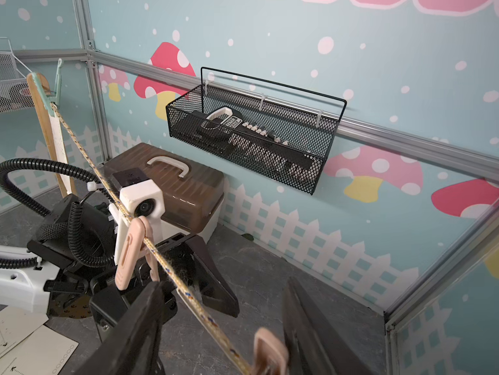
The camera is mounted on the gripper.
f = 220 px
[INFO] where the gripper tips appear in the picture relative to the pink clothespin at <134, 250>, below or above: Below.
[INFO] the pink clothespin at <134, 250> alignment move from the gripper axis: Left 72 mm, down 47 mm.
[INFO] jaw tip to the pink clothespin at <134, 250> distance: 113 mm.
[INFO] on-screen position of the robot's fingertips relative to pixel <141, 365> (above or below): Above.
